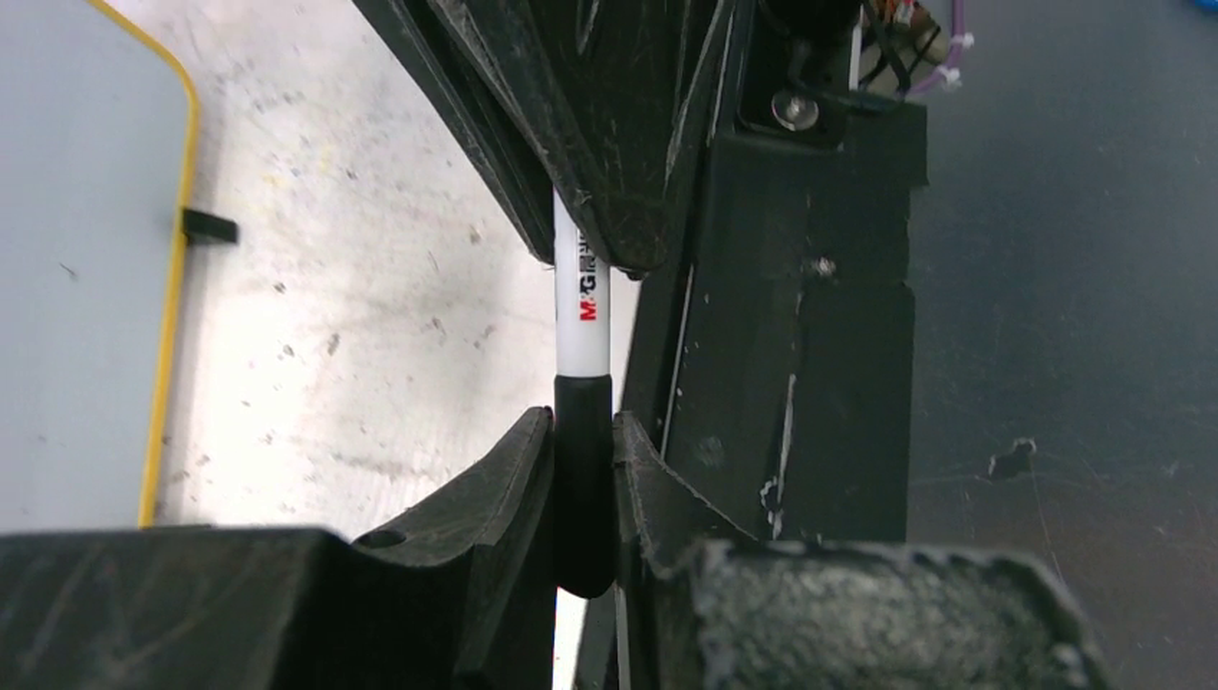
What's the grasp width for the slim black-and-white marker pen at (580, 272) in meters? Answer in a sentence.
I'd estimate 0.010m.
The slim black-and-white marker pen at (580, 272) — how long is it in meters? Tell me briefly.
About 0.066m.
